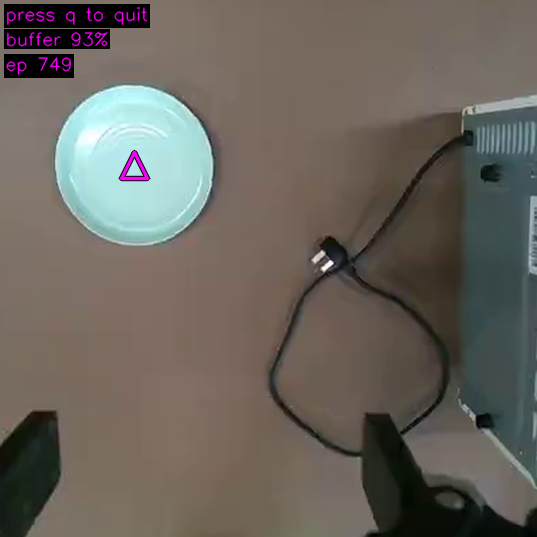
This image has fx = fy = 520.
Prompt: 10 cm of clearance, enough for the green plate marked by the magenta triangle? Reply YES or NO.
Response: NO.

